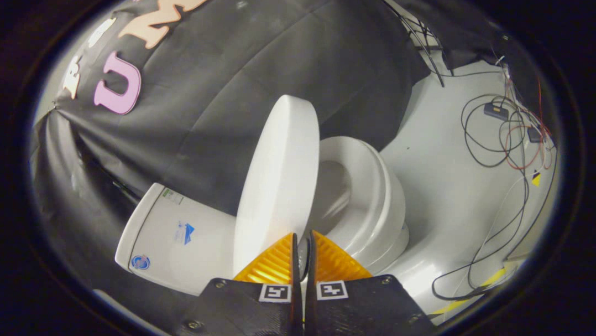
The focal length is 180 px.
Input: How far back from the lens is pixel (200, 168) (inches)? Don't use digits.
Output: twenty-nine inches
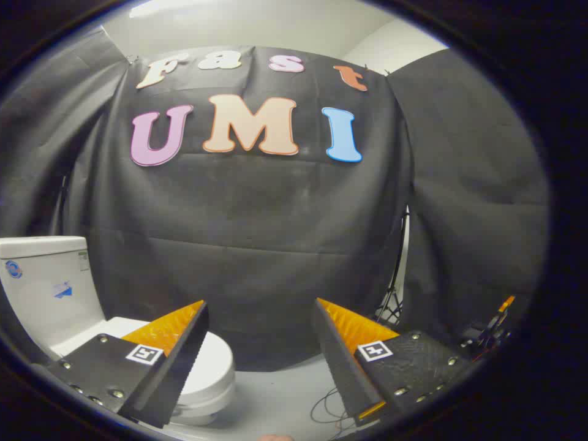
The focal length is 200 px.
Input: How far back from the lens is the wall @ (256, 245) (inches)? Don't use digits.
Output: twenty-seven inches
